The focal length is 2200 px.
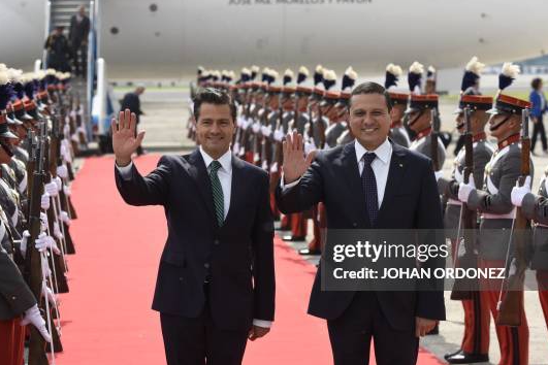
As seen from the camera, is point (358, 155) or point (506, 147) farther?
point (506, 147)

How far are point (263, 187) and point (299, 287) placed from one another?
32.3ft

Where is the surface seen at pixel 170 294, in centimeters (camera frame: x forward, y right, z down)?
(895, -42, 46)

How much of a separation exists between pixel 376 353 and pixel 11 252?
6.25 feet

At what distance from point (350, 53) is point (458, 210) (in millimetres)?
32636

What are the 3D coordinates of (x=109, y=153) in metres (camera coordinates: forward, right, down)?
(44.30, -3.30, -0.59)

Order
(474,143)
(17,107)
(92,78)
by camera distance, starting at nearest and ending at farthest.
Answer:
(474,143) < (17,107) < (92,78)

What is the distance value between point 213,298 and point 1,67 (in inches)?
233

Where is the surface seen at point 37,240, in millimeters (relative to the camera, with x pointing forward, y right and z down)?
(11010, -1182, 292)

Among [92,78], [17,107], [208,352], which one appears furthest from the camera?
[92,78]

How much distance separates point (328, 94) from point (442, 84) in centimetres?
2692

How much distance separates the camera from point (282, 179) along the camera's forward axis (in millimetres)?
9094

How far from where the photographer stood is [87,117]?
4574 centimetres

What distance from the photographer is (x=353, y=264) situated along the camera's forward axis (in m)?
9.18

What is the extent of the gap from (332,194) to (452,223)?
5840 mm

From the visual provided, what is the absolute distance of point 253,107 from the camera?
109ft

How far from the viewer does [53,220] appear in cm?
1693

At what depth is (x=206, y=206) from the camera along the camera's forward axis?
9.06 metres

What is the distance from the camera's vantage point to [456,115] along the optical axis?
51.7 ft

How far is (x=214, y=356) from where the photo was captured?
9036 millimetres

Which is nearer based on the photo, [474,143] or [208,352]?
[208,352]

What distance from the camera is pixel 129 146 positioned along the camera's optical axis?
861cm

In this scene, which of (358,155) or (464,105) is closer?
(358,155)
